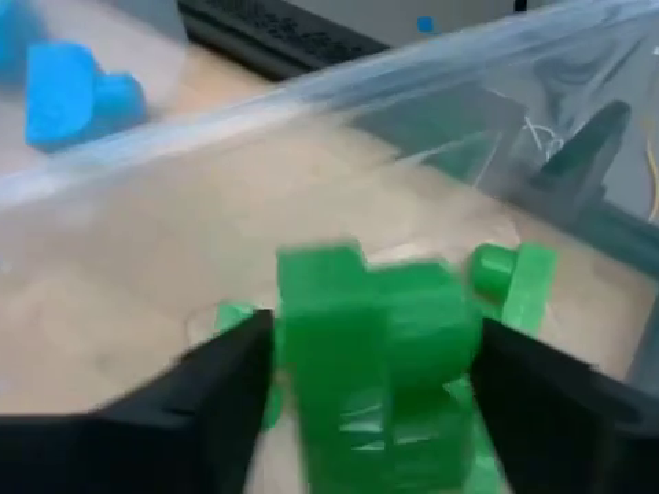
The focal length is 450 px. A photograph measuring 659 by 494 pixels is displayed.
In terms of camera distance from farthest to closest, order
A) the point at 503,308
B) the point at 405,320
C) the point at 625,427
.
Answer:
the point at 503,308 → the point at 405,320 → the point at 625,427

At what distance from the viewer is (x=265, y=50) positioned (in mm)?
275

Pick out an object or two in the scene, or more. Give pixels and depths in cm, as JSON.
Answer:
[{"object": "green block", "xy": [370, 330], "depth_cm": 8.4}]

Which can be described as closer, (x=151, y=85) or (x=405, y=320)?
(x=405, y=320)

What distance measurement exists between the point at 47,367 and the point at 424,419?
245mm

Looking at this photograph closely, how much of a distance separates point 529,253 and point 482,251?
25 millimetres

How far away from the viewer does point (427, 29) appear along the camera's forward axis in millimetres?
295

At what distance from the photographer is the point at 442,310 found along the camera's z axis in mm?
86

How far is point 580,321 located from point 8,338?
33.3 cm

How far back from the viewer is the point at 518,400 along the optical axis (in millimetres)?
77

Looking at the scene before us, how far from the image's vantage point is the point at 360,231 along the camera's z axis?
0.270 metres

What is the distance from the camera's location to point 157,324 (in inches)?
10.16

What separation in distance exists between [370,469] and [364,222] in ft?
0.621

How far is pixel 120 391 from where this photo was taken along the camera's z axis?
0.817 ft

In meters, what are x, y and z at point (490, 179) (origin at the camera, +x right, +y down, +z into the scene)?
(0.100, -0.042, 0.273)

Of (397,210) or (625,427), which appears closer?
(625,427)

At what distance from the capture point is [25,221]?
118mm

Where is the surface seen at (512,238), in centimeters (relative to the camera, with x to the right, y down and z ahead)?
(11.2, -0.5, 26.7)
